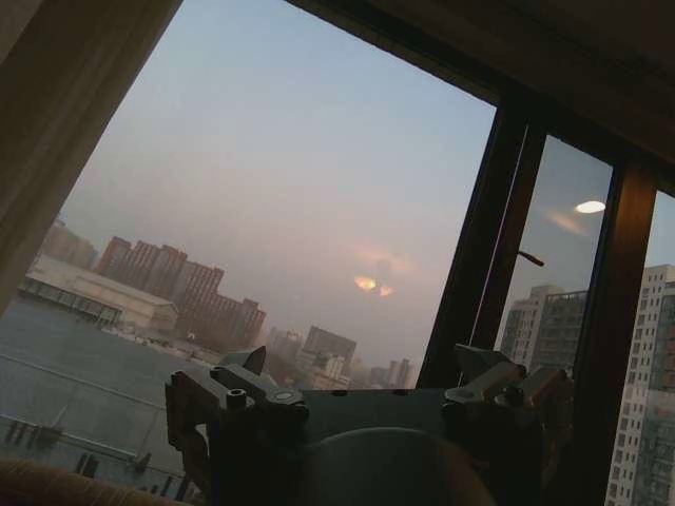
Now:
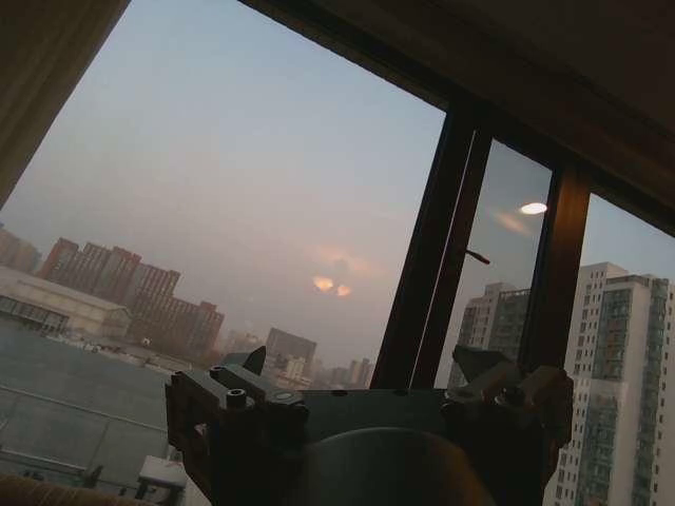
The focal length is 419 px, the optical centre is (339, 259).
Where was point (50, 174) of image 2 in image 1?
[109, 173]
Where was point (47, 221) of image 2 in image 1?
[107, 220]
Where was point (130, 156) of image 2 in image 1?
[185, 155]
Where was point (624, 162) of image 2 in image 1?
out of view
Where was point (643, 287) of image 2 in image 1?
out of view
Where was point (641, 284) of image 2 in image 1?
out of view
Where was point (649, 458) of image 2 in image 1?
out of view
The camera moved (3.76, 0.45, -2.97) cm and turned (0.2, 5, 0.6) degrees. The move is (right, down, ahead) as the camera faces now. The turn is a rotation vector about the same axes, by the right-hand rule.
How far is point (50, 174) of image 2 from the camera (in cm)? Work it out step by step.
Match in image 1: (109, 173)
Lens distortion: small
With the camera's turn undone = (109, 173) rotated by (-0.2, -5, -0.6) degrees = (58, 173)
Parallax in x = 58 - 50 = 8 px, too small to triangulate
Estimated depth ≈ 81.0 cm
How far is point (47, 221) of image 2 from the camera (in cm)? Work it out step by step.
Match in image 1: (107, 220)
Lens distortion: small
With the camera's turn undone = (107, 220) rotated by (-0.2, -5, -0.6) degrees = (56, 222)
Parallax in x = 56 - 47 = 9 px, too small to triangulate
Estimated depth ≈ 79.7 cm
